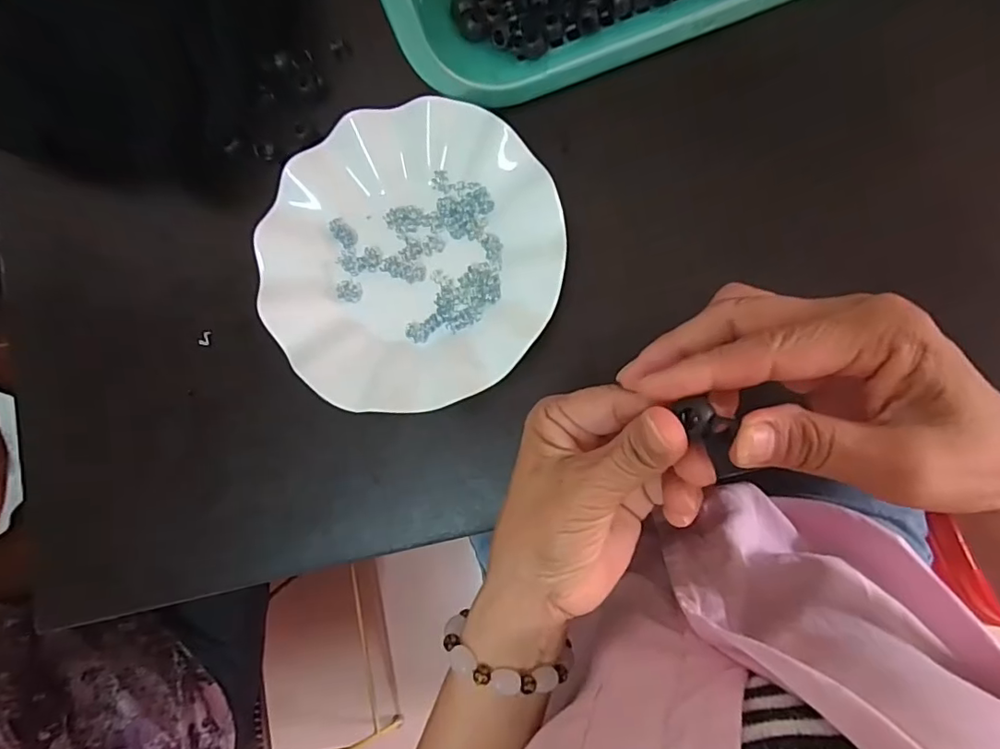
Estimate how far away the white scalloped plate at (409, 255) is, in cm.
32.5
